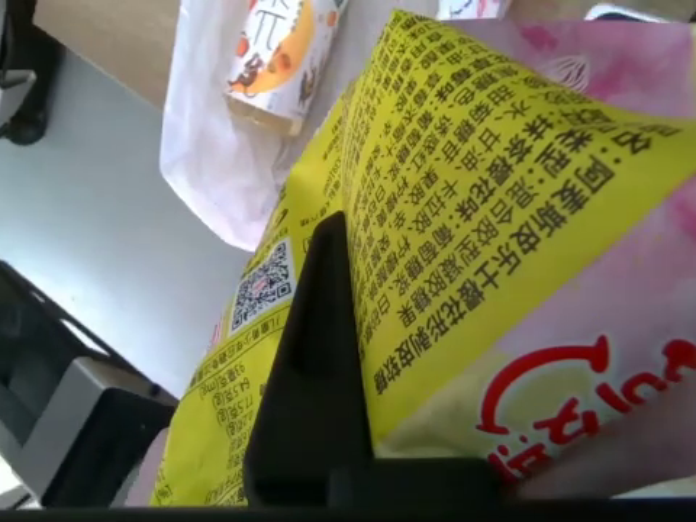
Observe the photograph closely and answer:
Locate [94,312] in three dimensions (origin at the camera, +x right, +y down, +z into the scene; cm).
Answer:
(-93.6, 19.1, 169.8)

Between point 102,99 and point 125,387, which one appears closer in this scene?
point 125,387

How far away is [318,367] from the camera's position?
0.259 feet

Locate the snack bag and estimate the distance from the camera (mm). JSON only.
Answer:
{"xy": [499, 247], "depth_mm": 64}

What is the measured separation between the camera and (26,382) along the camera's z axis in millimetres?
465

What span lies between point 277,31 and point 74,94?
166.9 cm

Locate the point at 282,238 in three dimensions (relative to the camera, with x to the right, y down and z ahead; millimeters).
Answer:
(-19, -6, 133)

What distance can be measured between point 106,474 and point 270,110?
0.368m

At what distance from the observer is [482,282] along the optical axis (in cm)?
6.4

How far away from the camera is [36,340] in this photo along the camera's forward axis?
1.545 feet

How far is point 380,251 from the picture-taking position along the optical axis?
0.082m

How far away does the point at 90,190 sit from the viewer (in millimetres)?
1647

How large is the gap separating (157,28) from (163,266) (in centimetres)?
114.9

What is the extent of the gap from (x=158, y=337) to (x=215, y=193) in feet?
4.416

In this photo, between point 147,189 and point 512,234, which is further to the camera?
point 147,189

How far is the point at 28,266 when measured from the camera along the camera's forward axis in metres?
1.852

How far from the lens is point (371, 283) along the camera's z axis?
8.2 centimetres

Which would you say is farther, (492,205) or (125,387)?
(125,387)
